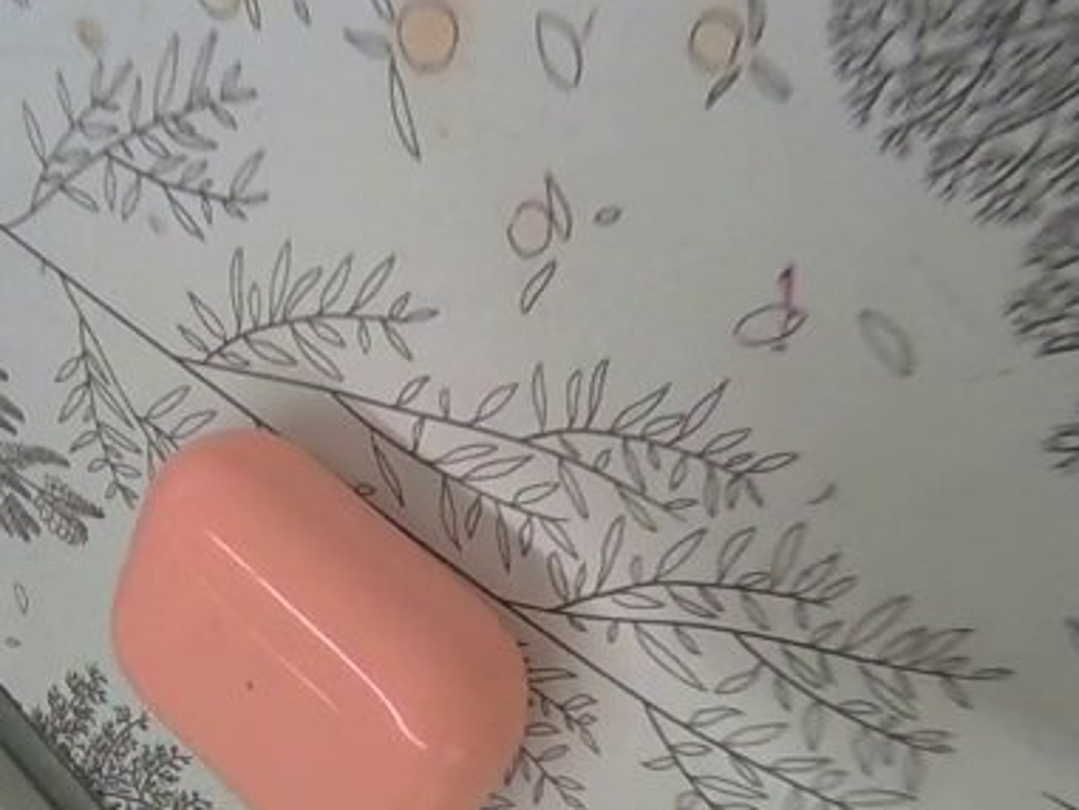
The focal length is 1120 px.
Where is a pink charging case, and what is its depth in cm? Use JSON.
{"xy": [301, 644], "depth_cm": 13.1}
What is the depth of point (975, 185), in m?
0.10
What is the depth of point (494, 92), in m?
0.13
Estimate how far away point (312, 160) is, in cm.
14.3
